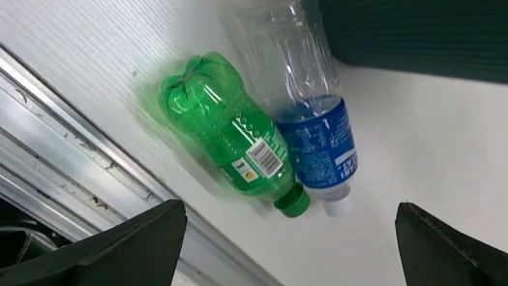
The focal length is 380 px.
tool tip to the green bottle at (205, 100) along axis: 0.120 m
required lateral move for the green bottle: Left
